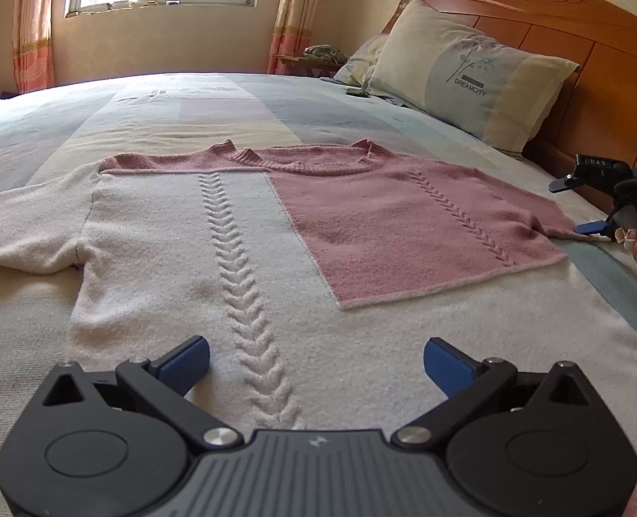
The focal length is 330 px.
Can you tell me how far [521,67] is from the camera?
2.072ft

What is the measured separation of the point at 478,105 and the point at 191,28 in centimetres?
206.2

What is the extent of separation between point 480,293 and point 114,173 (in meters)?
0.339

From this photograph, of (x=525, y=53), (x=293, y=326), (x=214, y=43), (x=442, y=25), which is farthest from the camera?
(x=214, y=43)

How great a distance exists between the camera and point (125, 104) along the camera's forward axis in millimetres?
532

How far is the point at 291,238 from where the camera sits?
0.241 m

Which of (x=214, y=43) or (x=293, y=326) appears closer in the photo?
(x=293, y=326)

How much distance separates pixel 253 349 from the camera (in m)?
0.156

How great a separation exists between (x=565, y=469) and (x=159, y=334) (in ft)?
0.557

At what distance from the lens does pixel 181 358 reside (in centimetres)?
11.3

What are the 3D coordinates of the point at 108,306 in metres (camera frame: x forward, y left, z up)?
(0.156, 0.117, -0.027)

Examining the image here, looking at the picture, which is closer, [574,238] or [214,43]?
[574,238]

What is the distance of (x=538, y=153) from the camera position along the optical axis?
0.767m

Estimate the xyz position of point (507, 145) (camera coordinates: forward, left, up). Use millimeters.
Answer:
(728, -495, 297)

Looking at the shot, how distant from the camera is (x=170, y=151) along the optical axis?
361 millimetres

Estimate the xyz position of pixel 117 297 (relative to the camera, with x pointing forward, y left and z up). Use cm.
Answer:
(16.4, 11.6, -2.2)

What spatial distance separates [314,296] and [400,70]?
3.374 ft

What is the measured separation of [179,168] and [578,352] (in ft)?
1.317

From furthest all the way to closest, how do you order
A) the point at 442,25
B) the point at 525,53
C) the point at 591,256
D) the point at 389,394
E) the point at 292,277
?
the point at 442,25
the point at 525,53
the point at 591,256
the point at 292,277
the point at 389,394

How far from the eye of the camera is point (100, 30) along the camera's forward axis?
1.482 m

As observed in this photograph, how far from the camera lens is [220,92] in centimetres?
70.9

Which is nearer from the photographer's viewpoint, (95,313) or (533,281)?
(95,313)

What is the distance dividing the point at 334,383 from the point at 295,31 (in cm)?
242.7
